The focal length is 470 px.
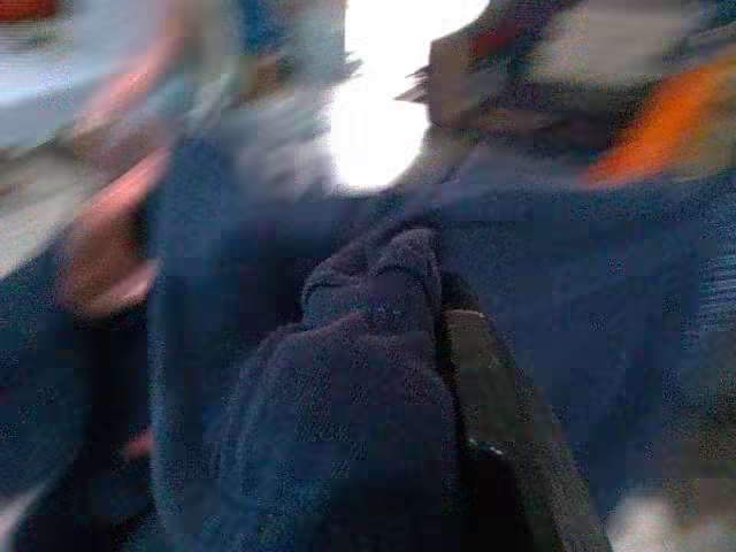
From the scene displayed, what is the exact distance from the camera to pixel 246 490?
61 mm

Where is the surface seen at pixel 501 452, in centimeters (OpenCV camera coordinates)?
(1.6, 2.2, 5.6)

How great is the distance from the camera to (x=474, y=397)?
0.202ft

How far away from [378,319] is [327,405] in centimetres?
1.7

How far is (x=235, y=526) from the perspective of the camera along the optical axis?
0.199 feet

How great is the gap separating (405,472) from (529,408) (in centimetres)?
1.9

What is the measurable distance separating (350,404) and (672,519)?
105.5 cm

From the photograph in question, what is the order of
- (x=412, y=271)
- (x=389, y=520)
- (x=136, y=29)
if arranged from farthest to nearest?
(x=136, y=29), (x=412, y=271), (x=389, y=520)

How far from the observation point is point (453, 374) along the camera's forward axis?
0.213 feet

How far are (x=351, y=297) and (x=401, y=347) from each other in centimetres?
1.5

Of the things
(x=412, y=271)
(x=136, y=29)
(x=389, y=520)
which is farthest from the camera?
(x=136, y=29)

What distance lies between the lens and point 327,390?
0.061 meters

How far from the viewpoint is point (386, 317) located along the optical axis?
72 millimetres

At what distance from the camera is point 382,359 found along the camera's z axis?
63 mm

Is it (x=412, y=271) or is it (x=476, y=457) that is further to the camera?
(x=412, y=271)

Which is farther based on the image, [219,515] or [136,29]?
[136,29]

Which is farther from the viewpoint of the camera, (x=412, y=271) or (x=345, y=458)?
(x=412, y=271)

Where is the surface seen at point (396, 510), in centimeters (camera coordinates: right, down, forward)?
(0.3, 2.8, 5.4)

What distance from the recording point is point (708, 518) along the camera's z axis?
85.2 cm

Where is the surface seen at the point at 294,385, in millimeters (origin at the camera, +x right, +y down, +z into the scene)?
(-10, 15, 62)

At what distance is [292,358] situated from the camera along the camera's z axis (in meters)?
0.065

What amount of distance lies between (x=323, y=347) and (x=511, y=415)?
0.086 ft
